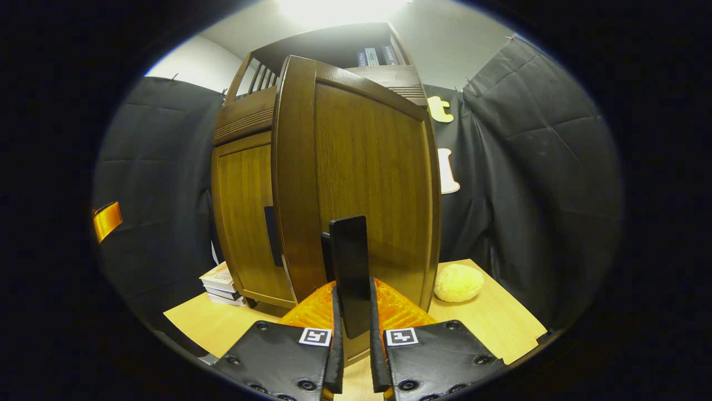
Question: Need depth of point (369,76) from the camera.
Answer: About 29.4 cm

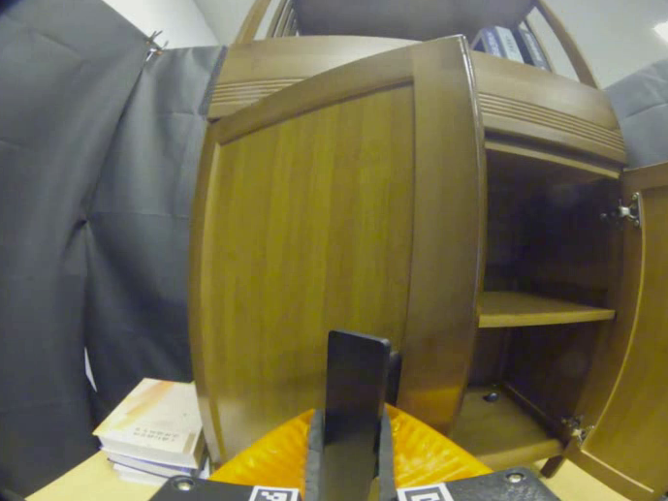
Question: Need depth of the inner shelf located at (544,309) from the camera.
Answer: About 34.7 cm

